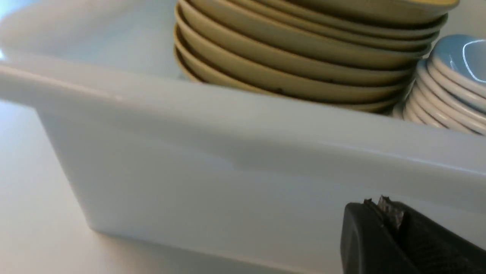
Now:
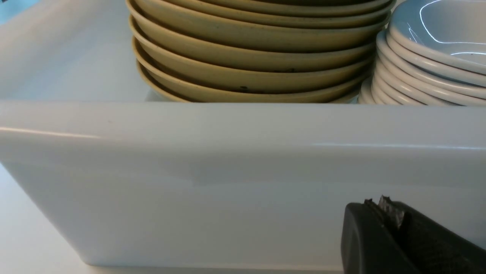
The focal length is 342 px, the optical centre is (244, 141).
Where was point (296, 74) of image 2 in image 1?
[333, 85]
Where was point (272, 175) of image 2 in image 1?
[312, 175]
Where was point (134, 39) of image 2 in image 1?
[176, 25]
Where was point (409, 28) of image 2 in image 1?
[451, 61]
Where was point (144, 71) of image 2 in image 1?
[180, 57]
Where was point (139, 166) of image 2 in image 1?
[184, 144]
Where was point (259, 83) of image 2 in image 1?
[295, 88]
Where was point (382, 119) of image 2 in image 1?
[427, 139]
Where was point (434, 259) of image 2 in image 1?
on the gripper
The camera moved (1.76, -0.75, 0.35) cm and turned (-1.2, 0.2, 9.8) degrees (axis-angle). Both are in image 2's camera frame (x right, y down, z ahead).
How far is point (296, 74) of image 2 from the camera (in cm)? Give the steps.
Match in image 1: (333, 85)
Lens distortion: small
Without the rotation = (333, 85) rotated by (1.2, -0.2, -9.8) degrees = (321, 63)
Shift in x = 321 - 296 = 25 px
Pixels from centre = 321 - 244 = 77 px
Depth = (focal length * move right - pixels from centre * move ahead) / shift = (342 * 1.76 - 77 * 0.35) / 25 = (601.92 - 26.95) / 25 = 574.97 / 25 = 23.0 cm
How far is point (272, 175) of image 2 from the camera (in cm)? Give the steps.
Match in image 1: (312, 175)
Lens distortion: small
Without the rotation = (312, 175) rotated by (1.2, -0.2, -9.8) degrees = (315, 156)
Shift in x = 315 - 272 = 43 px
Pixels from centre = 315 - 244 = 71 px
Depth = (focal length * move right - pixels from centre * move ahead) / shift = (342 * 1.76 - 71 * 0.35) / 43 = (601.92 - 24.85) / 43 = 577.07 / 43 = 13.4 cm
